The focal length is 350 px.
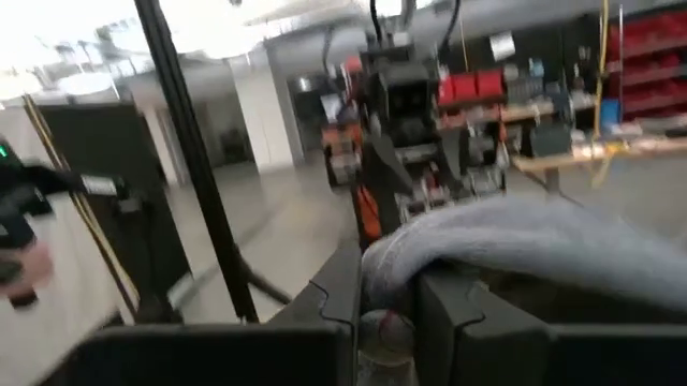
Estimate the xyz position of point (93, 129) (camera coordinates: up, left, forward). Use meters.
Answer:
(0.501, 1.883, 2.545)

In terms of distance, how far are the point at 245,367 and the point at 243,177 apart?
247.03 inches

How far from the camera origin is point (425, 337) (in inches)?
3.01

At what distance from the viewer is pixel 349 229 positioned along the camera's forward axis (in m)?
3.39

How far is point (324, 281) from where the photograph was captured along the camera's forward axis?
75mm

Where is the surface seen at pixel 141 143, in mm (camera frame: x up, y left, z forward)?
(458, 1768, 2954)

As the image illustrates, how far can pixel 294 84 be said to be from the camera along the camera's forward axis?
18.602 feet

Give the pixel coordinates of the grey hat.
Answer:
[536, 246]

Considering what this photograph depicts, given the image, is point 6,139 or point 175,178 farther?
point 175,178

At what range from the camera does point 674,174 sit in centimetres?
346.6

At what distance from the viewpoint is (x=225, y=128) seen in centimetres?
578.4

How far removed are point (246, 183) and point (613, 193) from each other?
5052 mm

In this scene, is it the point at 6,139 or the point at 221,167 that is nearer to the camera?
the point at 6,139

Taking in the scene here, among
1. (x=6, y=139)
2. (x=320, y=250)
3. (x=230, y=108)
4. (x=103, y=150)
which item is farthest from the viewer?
(x=230, y=108)

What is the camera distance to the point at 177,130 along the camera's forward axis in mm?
671

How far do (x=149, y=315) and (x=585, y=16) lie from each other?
6135 millimetres

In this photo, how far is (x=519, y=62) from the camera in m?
5.02

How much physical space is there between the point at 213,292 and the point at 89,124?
5.349 feet
